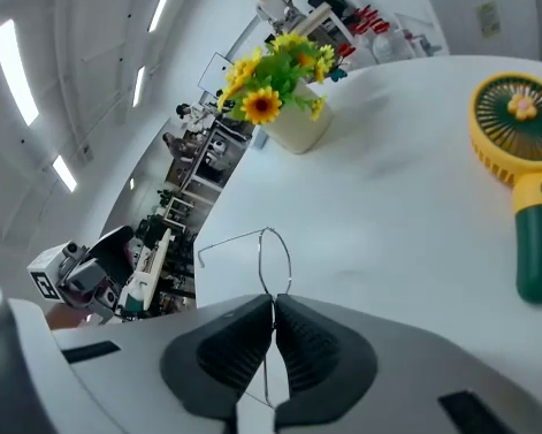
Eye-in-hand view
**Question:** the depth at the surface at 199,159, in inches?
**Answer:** 113.2in

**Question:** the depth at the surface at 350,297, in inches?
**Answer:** 5.4in

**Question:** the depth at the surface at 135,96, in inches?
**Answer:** 146.4in

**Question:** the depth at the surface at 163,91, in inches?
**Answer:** 171.3in

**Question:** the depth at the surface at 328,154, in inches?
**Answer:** 9.0in

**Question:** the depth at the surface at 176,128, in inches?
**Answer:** 209.2in

